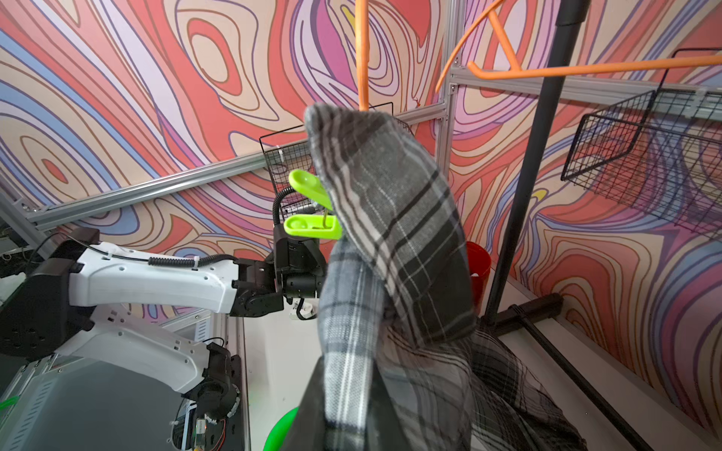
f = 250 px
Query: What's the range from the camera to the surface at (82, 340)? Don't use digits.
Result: Thirty-two centimetres
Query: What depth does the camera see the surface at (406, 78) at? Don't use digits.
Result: Sixty-eight centimetres
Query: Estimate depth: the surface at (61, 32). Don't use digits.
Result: Forty-two centimetres
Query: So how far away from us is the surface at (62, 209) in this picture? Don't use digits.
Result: Fifty-one centimetres
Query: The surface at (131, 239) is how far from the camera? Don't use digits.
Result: Sixty-one centimetres
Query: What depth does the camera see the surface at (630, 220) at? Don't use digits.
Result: Forty-six centimetres
